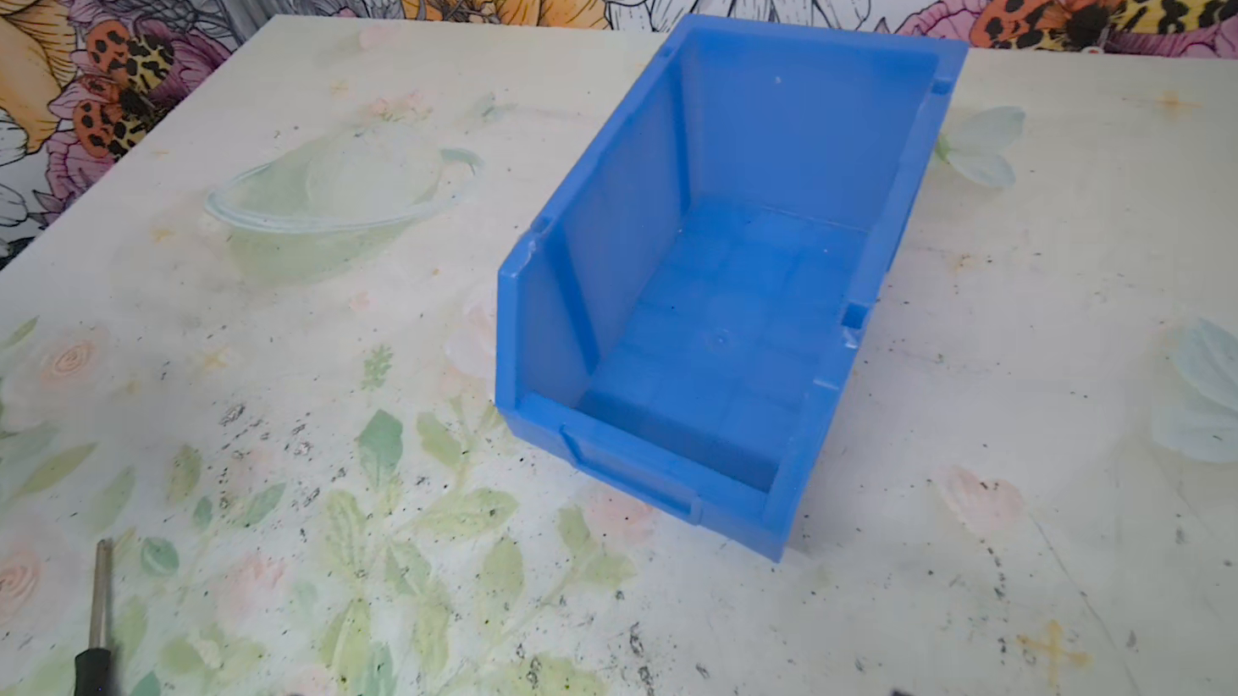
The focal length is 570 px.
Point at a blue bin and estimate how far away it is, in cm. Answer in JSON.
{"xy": [691, 275], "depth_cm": 37.8}
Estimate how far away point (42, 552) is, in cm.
36.9
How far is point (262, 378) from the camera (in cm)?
41.0
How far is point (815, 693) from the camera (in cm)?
25.3
